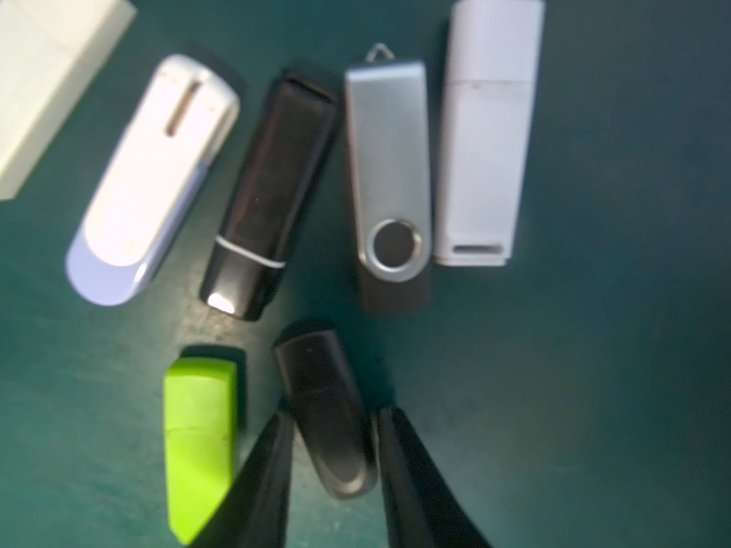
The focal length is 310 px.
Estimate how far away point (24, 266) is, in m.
0.083
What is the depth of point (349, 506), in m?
0.103
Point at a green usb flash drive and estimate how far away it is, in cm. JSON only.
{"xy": [199, 380], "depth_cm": 8.3}
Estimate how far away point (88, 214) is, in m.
0.074
